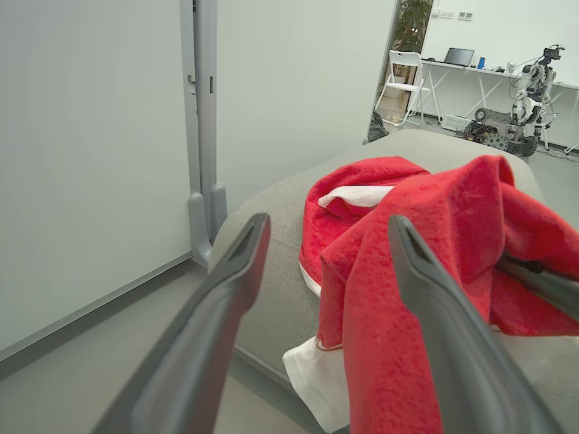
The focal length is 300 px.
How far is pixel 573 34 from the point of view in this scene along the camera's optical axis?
2.384 metres

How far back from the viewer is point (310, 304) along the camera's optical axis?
0.393m

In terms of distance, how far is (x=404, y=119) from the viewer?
11.088 feet

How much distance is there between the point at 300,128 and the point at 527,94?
236.5cm

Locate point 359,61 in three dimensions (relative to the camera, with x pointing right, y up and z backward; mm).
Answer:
(290, 644, -1167)

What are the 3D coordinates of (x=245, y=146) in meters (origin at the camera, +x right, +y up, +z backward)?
(-0.119, 0.196, -0.821)

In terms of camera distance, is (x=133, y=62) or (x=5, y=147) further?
(x=133, y=62)

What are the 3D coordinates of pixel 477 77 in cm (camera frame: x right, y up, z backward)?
(213.4, 158.9, -305.5)

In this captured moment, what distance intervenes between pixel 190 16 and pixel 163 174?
0.318m

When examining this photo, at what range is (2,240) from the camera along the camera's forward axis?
1.528ft

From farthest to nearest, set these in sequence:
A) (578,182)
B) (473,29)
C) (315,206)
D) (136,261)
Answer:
(473,29) → (578,182) → (136,261) → (315,206)

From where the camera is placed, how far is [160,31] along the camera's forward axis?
535 millimetres

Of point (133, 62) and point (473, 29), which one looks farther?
point (473, 29)

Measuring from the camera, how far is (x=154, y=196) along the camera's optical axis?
0.653 m

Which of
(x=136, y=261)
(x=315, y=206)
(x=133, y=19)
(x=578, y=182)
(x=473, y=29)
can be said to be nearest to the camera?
(x=315, y=206)

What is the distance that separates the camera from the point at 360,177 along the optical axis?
40.8 cm

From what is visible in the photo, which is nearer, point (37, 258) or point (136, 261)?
point (37, 258)

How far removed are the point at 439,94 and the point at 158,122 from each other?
12.370 ft

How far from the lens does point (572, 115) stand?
8.455 feet

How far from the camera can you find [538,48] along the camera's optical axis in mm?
2616

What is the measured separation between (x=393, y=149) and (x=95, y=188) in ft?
2.315

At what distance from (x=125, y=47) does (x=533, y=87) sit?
2.909 metres

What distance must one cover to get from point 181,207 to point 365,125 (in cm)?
108.1
